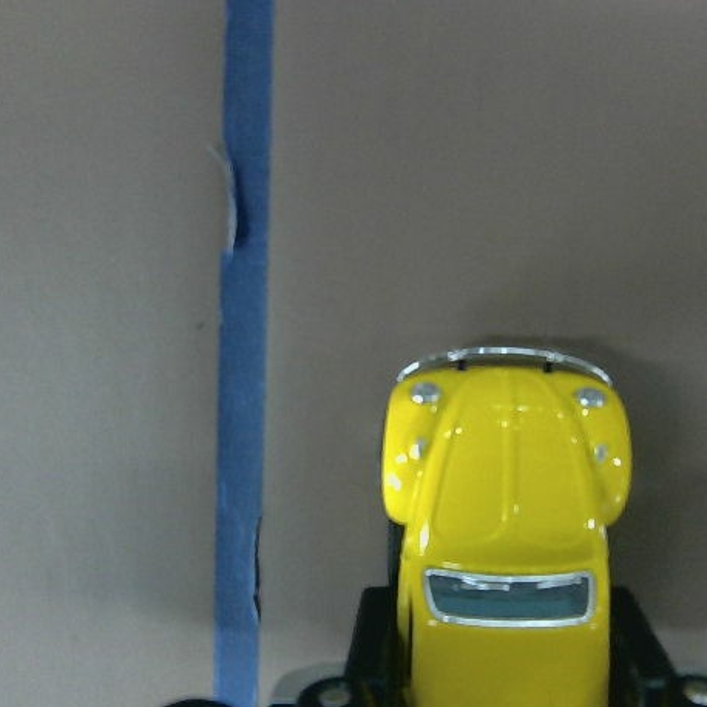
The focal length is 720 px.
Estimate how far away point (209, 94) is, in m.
0.149
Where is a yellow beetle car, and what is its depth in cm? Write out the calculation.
Location: (508, 439)
Edge pixels: (400, 544), (605, 544)
Span in pixels = 605 - 400 = 205 px
True span ≈ 3.7 cm
Depth = focal length * true span / span in pixels = 720 * 3.7 / 205 = 13.0 cm
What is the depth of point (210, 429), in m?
0.156
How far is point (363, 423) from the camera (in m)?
0.156
